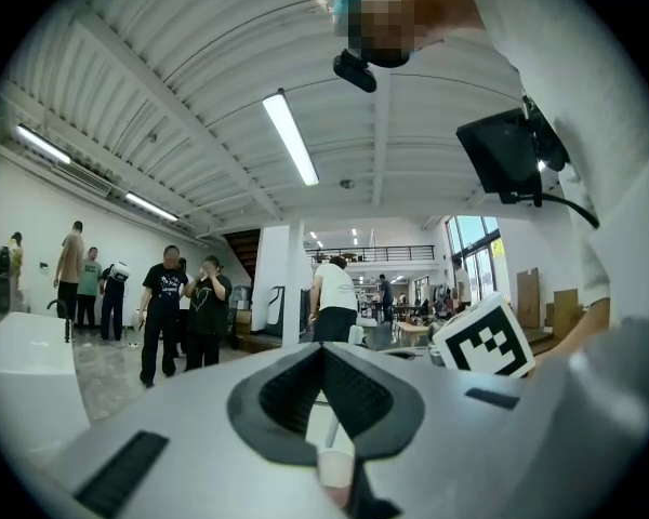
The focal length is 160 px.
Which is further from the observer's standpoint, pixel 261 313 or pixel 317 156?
pixel 261 313

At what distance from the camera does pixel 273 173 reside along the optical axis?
82.31 inches

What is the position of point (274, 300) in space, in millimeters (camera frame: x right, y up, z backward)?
(-1012, -817, -3138)

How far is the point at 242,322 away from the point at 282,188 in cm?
253.6

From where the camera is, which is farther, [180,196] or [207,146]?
[180,196]

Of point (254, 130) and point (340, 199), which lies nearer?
point (254, 130)

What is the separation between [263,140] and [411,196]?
219.5 centimetres

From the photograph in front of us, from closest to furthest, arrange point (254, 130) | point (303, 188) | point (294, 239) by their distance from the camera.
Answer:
point (254, 130), point (303, 188), point (294, 239)

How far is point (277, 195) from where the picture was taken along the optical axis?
255.5 cm

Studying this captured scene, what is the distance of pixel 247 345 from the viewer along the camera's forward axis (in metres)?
2.49

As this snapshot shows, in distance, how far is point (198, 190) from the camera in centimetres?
241.6

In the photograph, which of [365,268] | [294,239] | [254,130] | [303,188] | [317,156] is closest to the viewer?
[254,130]

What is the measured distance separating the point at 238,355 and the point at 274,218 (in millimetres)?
2541

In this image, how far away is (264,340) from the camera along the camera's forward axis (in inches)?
101.44

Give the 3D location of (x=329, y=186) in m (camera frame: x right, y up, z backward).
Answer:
(0.074, 1.074, -2.287)

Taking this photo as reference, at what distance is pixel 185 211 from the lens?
2655mm

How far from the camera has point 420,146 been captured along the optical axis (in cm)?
145.8

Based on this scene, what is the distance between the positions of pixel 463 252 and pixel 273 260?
4.40 meters

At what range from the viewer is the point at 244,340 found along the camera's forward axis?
8.286ft

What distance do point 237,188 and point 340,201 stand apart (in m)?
1.74

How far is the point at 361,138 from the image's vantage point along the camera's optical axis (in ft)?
4.89

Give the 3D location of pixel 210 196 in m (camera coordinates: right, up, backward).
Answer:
(-2.129, 1.206, -2.586)

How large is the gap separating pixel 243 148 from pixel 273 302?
2.67 meters
